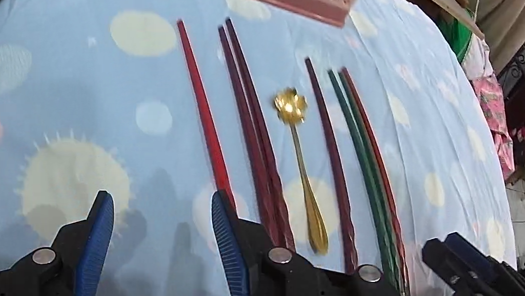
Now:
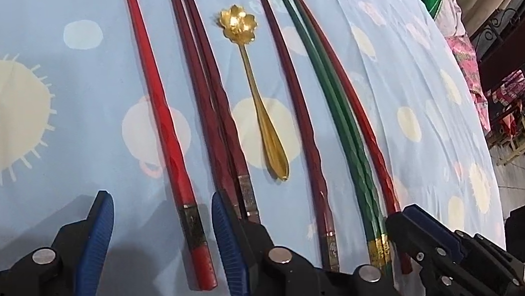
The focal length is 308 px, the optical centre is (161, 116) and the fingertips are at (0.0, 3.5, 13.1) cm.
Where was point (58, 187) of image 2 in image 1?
[137, 263]
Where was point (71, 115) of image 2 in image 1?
[148, 199]
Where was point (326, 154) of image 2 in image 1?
[359, 227]
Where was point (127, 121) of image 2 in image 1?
[196, 206]
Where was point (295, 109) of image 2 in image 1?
[336, 187]
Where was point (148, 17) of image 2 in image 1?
[211, 98]
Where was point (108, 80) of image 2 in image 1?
[179, 165]
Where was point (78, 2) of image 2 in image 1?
[146, 81]
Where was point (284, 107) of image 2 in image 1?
[327, 186]
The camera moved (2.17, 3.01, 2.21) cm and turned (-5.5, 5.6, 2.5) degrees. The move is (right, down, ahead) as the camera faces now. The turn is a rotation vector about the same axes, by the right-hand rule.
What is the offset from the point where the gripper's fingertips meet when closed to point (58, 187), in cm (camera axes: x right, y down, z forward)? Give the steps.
In image 1: (137, 263)
Lens distortion: too large to triangulate
Depth by eye ≈ 12.6 cm
Right of the camera ≈ -4.5 cm
Down from the camera ≈ 3.1 cm
From the fingertips = (right, down, depth) − fingertips = (-4.5, 3.1, 12.6) − (0.0, 3.5, 13.1) = (-4.5, -0.4, -0.5) cm
Between the fingers? maybe
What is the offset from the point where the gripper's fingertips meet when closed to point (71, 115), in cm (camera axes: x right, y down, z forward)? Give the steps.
In image 1: (148, 199)
Lens distortion: small
With the camera's turn undone = (148, 199) rotated by (5.5, -5.6, -2.5) degrees = (121, 170)
Parallax in y = 170 − 115 = 55 px
Pixels from centre = 170 − 116 = 54 px
Depth = (focal length × move down − pixels from centre × move ahead) ÷ parallax = (308 × 3.01 − 54 × 2.21) ÷ 55 = (927.08 − 119.34) ÷ 55 = 807.74 ÷ 55 = 14.7 cm
Right of the camera = (x − centre x) × depth ÷ focal length = (71 − 161) × 14.7 ÷ 308 = -4.3 cm
Down from the camera = (y − centre y) × depth ÷ focal length = (115 − 116) × 14.7 ÷ 308 = 0.0 cm
From the fingertips = (right, down, depth) − fingertips = (-4.3, 0.0, 14.7) − (0.0, 3.5, 13.1) = (-4.3, -3.5, 1.6) cm
Between the fingers? no
